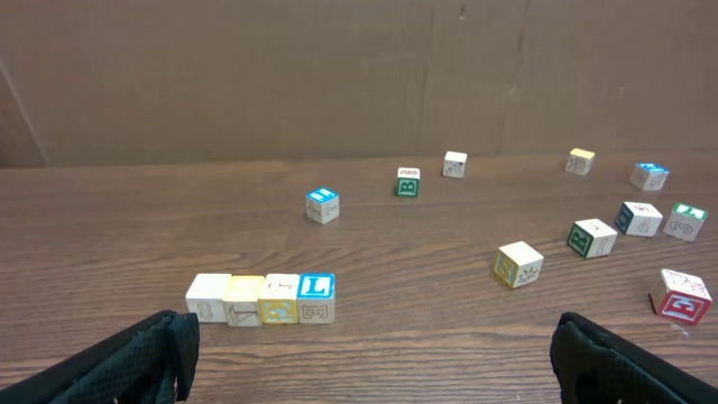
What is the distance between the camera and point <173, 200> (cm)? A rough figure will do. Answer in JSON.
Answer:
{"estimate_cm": 49}
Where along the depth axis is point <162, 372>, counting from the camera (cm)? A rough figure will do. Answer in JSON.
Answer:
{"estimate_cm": 8}
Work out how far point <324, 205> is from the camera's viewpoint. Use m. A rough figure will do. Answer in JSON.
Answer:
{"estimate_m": 0.43}
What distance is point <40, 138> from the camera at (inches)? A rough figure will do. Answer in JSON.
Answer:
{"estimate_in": 22}
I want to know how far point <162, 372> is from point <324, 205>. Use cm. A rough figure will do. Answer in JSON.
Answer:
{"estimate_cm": 35}
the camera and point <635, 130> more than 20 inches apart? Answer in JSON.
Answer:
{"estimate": true}
